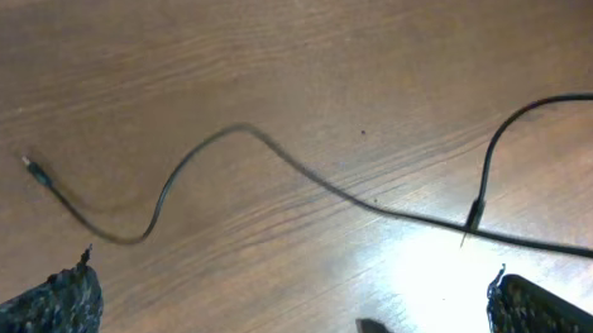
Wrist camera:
the small plug at <373, 331> forward offset from the jaw tips along the tool axis (m):
0.229
offset from gripper axis to the small plug at <373, 331> (m):
0.071 to the right / 0.287 down
